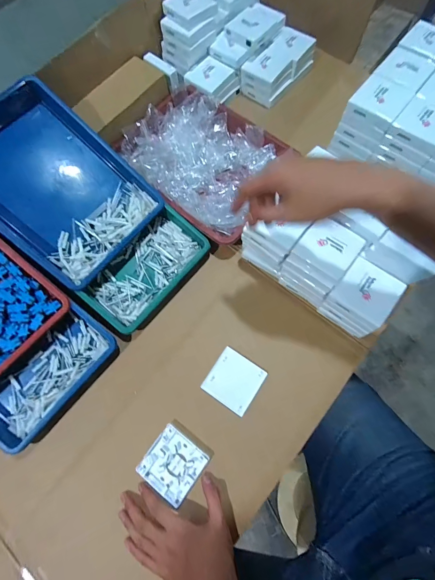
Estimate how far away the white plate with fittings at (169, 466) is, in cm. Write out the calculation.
Edge pixels: (194, 436), (154, 491)
Physical size ≈ 11.1 cm
Apparent size = √((194 - 154)² + (491 - 436)²) = 68 px
Focal length ≈ 290 px
Depth = focal length × physical size / apparent size = 290 × 11.1 / 68 = 47.3 cm
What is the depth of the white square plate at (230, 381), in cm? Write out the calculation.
Edge pixels: (247, 359), (219, 403)
Physical size ≈ 9.3 cm
Apparent size = √((247 - 219)² + (403 - 359)²) = 52 px
Depth = focal length × physical size / apparent size = 290 × 9.3 / 52 = 51.9 cm
